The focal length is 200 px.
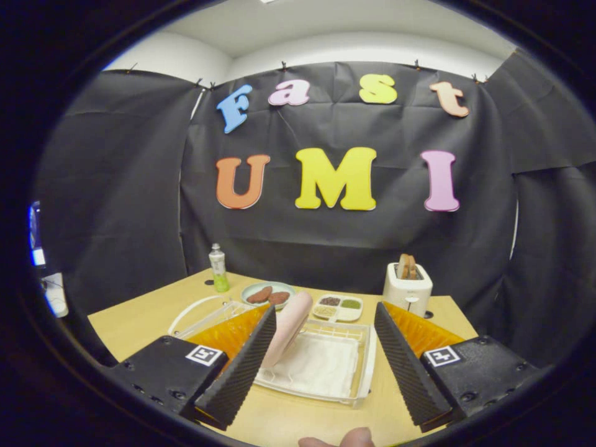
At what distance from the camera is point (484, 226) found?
1.922ft

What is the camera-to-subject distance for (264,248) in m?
0.922

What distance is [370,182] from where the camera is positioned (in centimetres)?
76.0

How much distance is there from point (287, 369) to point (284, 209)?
709 mm

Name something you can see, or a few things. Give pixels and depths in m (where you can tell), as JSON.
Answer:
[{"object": "wooden table", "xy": [137, 323]}, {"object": "white handle", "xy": [187, 310], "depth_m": 0.519}, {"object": "sectioned dish", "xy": [338, 307], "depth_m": 0.593}, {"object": "clear plastic dish rack", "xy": [354, 379]}, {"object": "pale pink plate", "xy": [288, 326]}, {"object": "green bottle", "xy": [218, 268], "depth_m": 0.682}]

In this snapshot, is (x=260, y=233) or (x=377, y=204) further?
(x=260, y=233)

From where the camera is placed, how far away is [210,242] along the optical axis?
1.015 m

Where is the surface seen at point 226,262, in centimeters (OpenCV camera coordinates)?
(-38.5, 23.4, 100.2)

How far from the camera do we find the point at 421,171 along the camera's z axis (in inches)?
27.08

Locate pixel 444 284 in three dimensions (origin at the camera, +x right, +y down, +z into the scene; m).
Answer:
(0.644, 0.317, 0.678)

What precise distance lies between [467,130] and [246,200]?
1132mm

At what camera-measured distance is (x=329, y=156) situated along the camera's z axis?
2.639 feet

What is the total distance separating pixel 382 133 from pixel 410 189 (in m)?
0.308

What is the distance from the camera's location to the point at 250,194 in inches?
36.19

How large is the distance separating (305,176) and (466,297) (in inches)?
39.74

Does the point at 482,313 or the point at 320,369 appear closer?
the point at 320,369

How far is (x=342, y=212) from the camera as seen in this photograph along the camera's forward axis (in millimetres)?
805

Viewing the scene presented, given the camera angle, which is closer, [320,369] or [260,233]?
[320,369]
